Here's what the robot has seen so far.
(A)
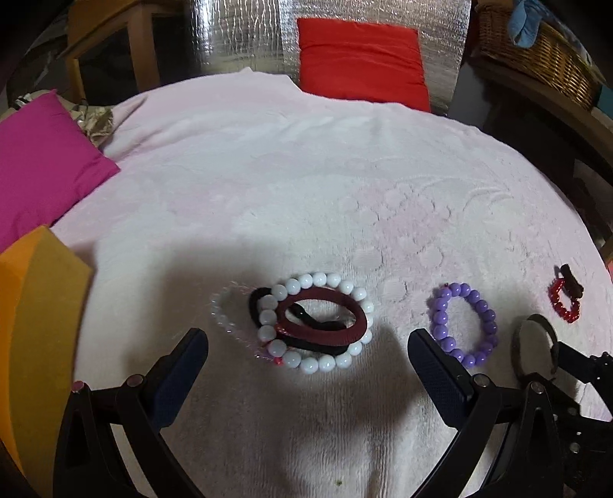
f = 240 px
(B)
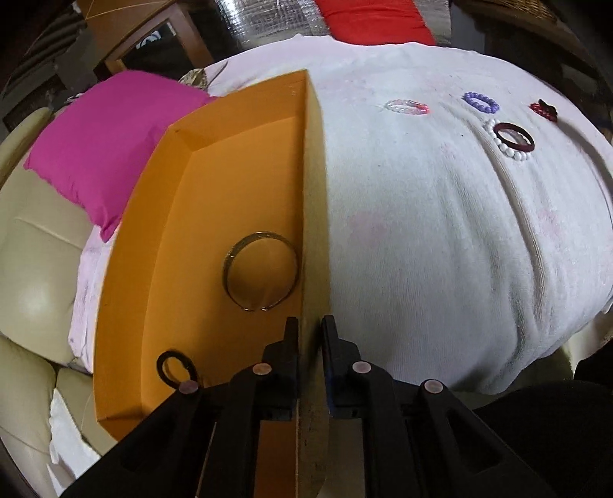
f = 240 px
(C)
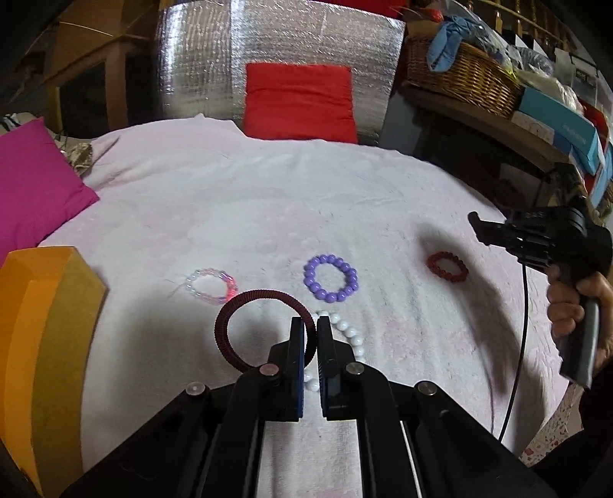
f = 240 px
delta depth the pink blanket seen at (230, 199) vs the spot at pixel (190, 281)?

About 10 cm

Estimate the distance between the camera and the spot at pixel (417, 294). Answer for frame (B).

About 14 cm

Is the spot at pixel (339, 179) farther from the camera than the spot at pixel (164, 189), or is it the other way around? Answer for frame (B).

The spot at pixel (164, 189)

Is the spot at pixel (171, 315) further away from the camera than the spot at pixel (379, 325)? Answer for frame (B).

Yes

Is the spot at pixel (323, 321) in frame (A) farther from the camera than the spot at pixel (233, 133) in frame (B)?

No

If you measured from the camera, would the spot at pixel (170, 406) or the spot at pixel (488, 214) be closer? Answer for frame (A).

The spot at pixel (170, 406)

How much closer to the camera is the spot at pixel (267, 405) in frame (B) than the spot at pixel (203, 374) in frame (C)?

9 cm

